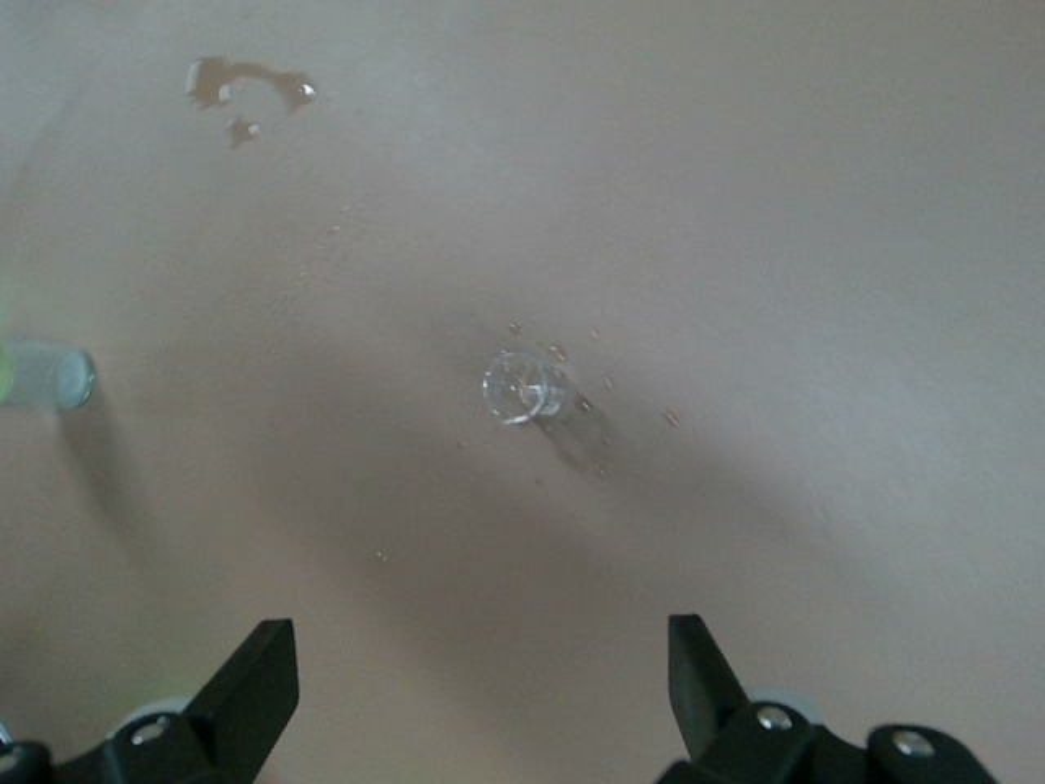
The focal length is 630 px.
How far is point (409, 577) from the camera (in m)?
0.560
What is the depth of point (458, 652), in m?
0.542
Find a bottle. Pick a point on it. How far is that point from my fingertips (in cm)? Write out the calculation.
Where the fingertips would meet: pixel (484, 624), depth ≈ 16.4 cm
Bottle: pixel (44, 374), depth ≈ 66.6 cm
Forward = object depth - fingertip depth = 66.6 - 16.4 = 50.2 cm
Right of the fingertips ≈ -50.2 cm
Down from the fingertips ≈ -8.1 cm
Distance = √(forward² + right² + down²) = √(50.2² + (-50.2)² + (-8.1)²) = 71.5 cm
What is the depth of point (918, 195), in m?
0.428
